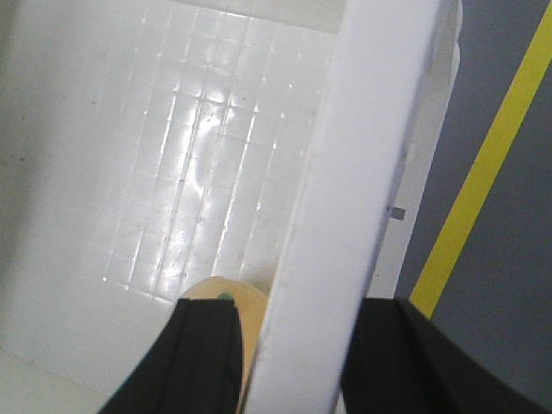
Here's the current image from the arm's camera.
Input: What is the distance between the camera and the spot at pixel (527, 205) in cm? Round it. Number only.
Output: 104
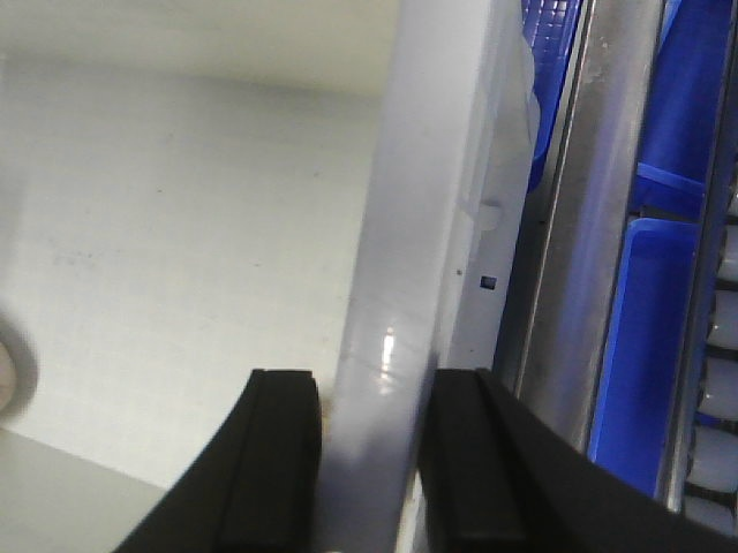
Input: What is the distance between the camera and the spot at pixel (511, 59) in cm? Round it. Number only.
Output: 13
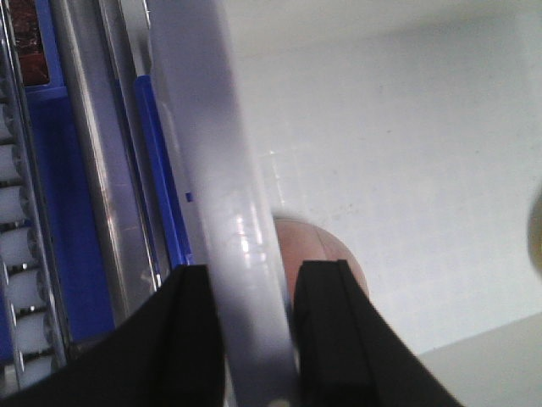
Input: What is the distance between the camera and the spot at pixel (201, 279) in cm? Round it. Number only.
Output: 10
